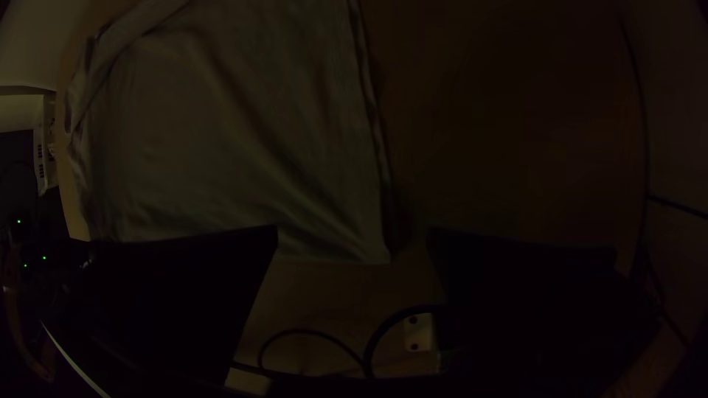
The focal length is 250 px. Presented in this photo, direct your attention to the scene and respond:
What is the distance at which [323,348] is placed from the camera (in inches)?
8.67

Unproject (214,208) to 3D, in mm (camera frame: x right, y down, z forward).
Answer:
(-133, 39, 217)

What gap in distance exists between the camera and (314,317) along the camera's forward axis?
0.22m

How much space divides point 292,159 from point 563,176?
0.23m

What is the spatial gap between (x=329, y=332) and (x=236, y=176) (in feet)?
0.58

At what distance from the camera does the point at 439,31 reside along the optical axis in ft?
0.55

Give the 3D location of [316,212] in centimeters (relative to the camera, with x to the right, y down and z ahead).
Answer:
(-2.9, 3.6, 20.0)

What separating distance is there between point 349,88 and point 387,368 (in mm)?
285

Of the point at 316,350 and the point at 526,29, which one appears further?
the point at 316,350

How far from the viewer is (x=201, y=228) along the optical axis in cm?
22.4

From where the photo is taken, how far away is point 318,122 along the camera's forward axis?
0.625ft

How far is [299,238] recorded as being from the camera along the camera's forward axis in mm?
205

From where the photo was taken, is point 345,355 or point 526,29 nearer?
point 526,29

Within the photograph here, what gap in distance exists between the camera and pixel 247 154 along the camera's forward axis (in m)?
0.20

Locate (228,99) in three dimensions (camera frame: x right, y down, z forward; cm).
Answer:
(-11.0, -6.1, 20.0)

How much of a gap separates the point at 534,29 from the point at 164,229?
0.43 meters

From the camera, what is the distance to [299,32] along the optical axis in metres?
0.18

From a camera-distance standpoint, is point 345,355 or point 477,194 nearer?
point 477,194

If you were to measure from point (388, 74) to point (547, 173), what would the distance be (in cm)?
15.6

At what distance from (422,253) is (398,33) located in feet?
0.57

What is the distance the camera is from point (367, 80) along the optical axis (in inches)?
7.10
